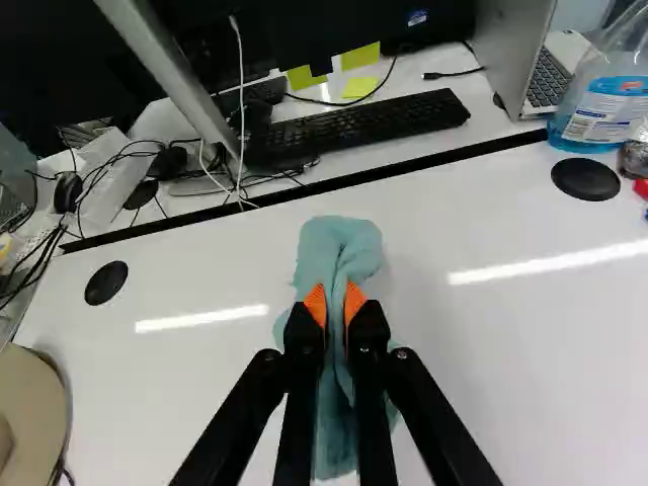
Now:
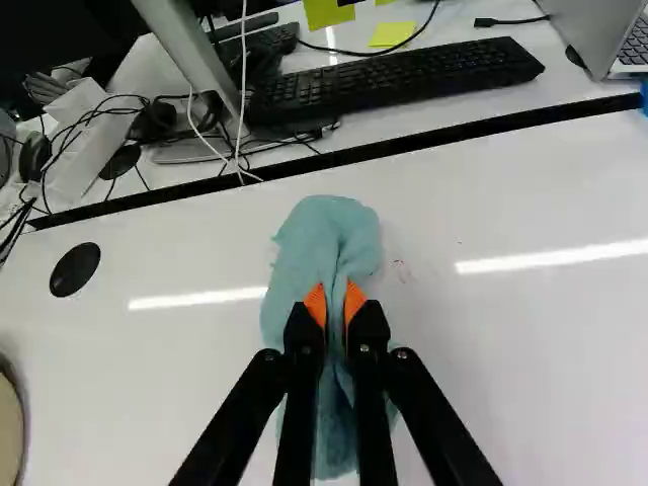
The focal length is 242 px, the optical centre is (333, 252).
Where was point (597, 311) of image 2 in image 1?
[500, 292]
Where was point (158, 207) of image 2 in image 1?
[174, 231]
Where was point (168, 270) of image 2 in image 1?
[185, 280]
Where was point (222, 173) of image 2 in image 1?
[226, 202]
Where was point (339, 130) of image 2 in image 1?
[317, 166]
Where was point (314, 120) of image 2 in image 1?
[297, 160]
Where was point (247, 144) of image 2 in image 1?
[246, 179]
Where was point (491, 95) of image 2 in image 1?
[433, 136]
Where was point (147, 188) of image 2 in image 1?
[165, 216]
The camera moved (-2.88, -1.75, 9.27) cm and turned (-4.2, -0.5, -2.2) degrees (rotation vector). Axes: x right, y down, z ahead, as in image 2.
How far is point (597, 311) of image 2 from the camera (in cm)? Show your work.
Same point in image 1: (500, 292)
Lens distortion: too large to triangulate
Estimated depth ≈ 21.4 cm
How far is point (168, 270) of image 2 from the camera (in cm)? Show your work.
Same point in image 1: (185, 280)
Lens distortion: small
Without the rotation = (185, 280) rotated by (4.2, 0.5, 2.2) degrees = (188, 256)
Parallax in x = 188 − 168 = 20 px
Pixels from centre = 188 − 333 = -145 px
Depth = (focal length × move right − pixels from centre × move ahead) ÷ parallax = (242 × (-2.88) − (-145) × 9.27) ÷ 20 = (-696.96 − (-1344.15)) ÷ 20 = 647.19 ÷ 20 = 32.4 cm
